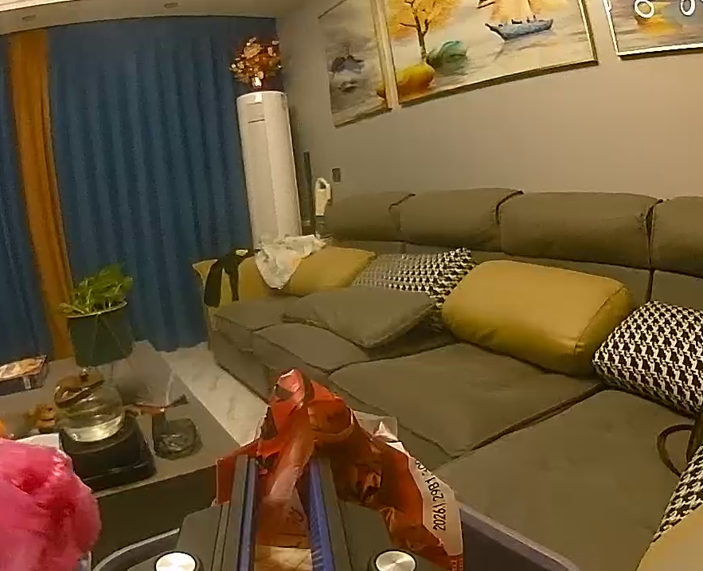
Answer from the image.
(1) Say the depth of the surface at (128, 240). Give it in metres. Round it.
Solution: The camera is 3.12 m from the surface at (128, 240).
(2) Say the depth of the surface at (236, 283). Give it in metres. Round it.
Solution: The camera is 2.72 m from the surface at (236, 283).
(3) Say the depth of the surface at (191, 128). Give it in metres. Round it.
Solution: The camera is 3.26 m from the surface at (191, 128).
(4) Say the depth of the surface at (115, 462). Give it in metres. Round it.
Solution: The camera is 0.86 m from the surface at (115, 462).
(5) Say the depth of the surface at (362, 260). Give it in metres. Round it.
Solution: The camera is 2.39 m from the surface at (362, 260).
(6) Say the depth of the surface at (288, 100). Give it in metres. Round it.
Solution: The camera is 3.51 m from the surface at (288, 100).
